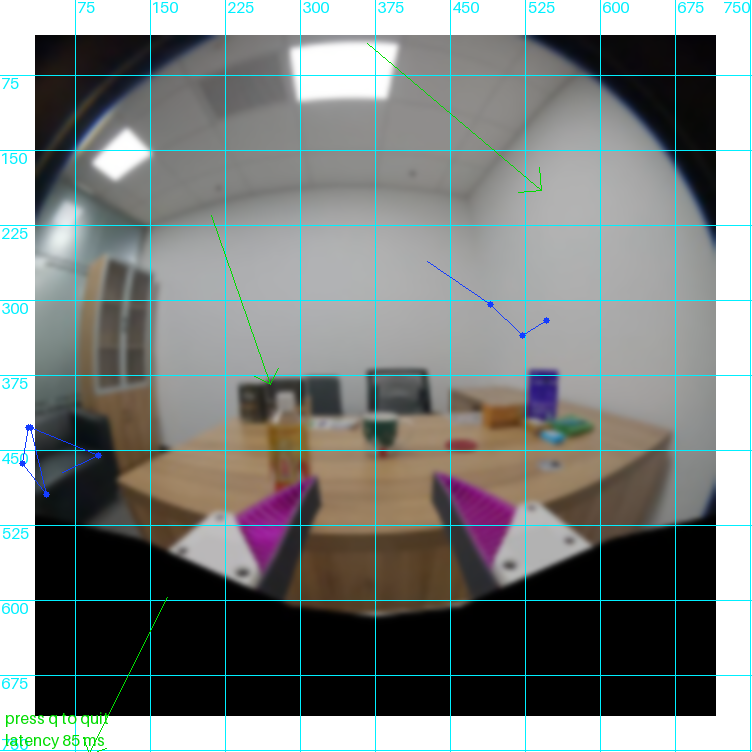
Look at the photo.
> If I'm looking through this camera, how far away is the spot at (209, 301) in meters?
About 1.91 m.
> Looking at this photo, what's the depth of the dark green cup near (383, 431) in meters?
It's roughly 0.61 m from the lens.
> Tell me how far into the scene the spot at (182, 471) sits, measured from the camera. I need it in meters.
It's roughly 0.43 m from the lens.
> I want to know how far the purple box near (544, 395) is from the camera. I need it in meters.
It's 0.81 m away.
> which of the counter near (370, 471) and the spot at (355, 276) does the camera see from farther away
The spot at (355, 276) is deeper.
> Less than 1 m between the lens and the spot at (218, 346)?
No
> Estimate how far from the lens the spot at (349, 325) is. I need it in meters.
About 2.06 m from the camera.
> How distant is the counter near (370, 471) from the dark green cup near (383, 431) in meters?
Around 0.11 m.
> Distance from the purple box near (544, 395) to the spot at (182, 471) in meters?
Roughly 1.10 m.
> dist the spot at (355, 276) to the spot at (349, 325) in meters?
~0.41 m
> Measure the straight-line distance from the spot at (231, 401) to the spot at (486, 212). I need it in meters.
~2.69 m
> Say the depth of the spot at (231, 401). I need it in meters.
The camera is 1.98 m from the spot at (231, 401).
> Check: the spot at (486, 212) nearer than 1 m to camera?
No
